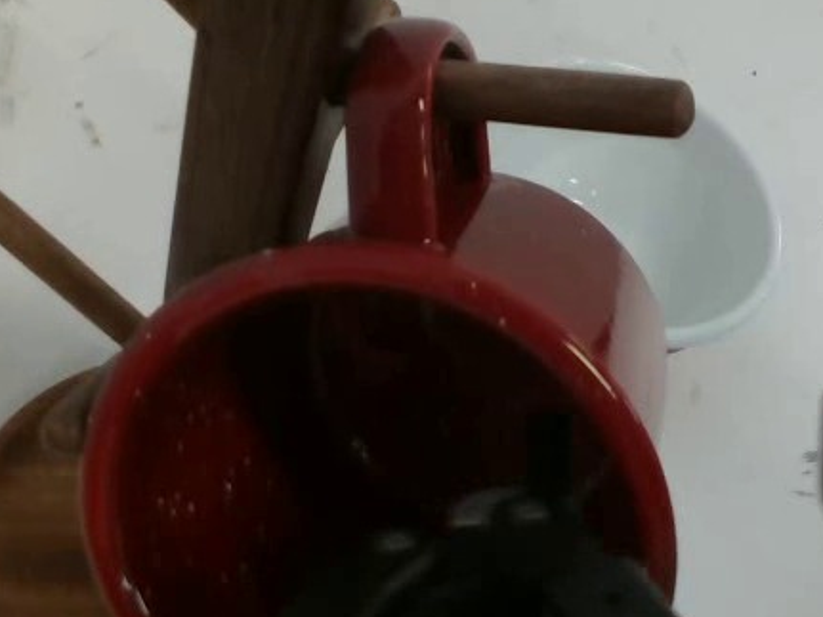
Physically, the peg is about 1.6 in in length.
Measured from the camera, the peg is 7.1 in away.
